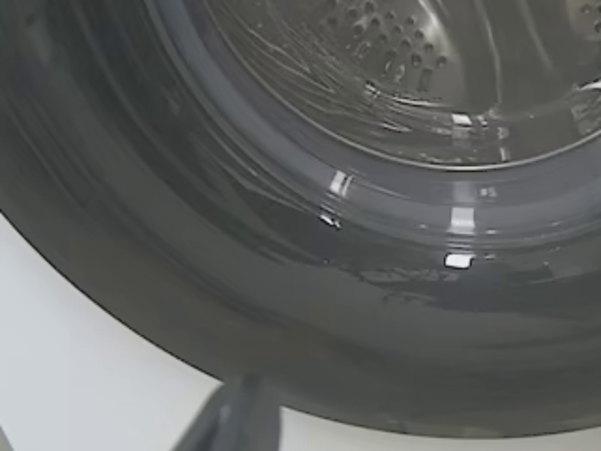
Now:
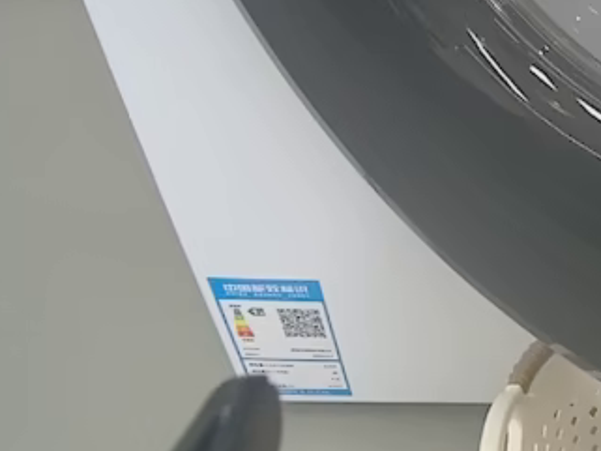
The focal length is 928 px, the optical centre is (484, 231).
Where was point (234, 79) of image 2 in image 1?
[93, 373]
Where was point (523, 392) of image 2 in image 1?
out of view
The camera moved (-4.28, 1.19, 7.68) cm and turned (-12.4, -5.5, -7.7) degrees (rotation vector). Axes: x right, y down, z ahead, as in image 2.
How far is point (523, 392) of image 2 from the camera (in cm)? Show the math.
Same point in image 1: out of view, so can't triangulate
Depth by eye ≈ 43.2 cm
